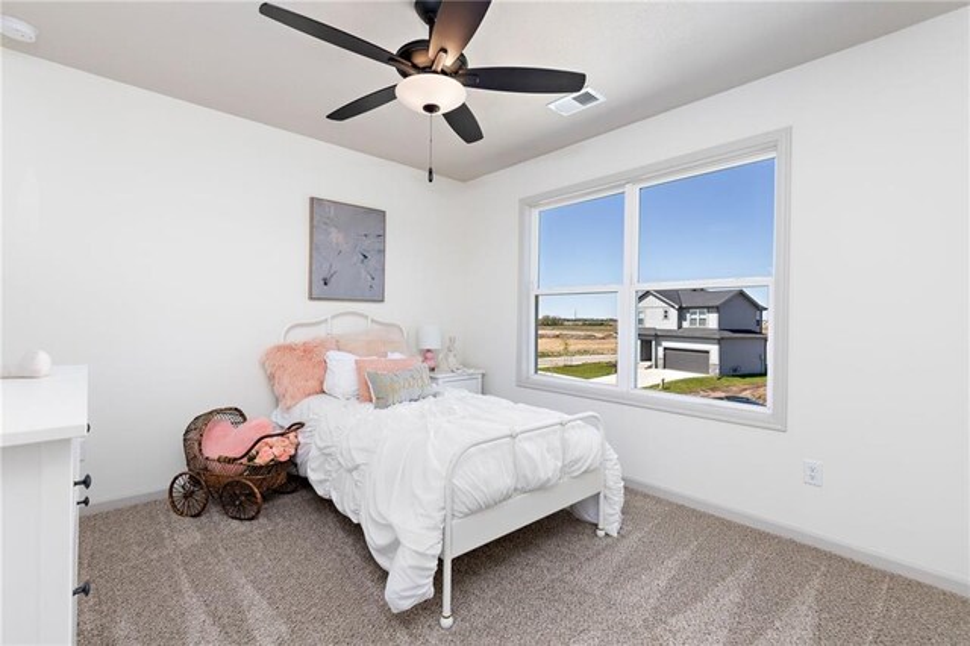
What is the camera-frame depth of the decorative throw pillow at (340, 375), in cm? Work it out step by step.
Edge pixels: (341, 351), (341, 399)
Real size across the view ≈ 34.2 cm
Size in pixels = 399 − 351 = 48 px
Focal length ≈ 450 px
Depth = focal length × real size ÷ size in pixels = 450 × 34.2 ÷ 48 = 320.6 cm
